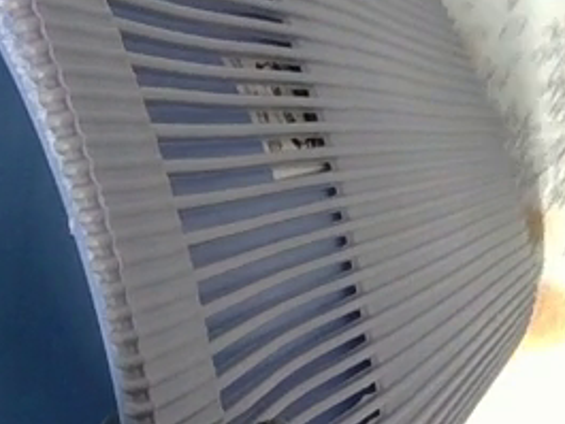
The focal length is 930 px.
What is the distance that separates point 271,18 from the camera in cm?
17.7

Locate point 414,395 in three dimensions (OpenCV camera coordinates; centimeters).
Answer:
(2.8, 4.0, 19.8)

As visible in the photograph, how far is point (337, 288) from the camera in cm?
16.9

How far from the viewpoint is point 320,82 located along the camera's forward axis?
0.188 meters

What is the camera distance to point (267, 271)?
0.479 ft

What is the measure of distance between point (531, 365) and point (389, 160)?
0.734 feet

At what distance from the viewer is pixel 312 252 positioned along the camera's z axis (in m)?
0.163

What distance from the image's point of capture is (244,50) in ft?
0.522

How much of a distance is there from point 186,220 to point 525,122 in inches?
11.77

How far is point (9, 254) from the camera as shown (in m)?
0.293

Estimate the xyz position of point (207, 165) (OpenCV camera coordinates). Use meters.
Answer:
(-0.011, -0.007, 0.137)

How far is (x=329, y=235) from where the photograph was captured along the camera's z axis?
0.561 feet

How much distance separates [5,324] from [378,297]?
0.489 feet

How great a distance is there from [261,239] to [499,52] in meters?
0.281

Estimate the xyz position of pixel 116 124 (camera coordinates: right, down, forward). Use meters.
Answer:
(-0.021, -0.011, 0.119)

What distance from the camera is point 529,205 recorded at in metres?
0.403
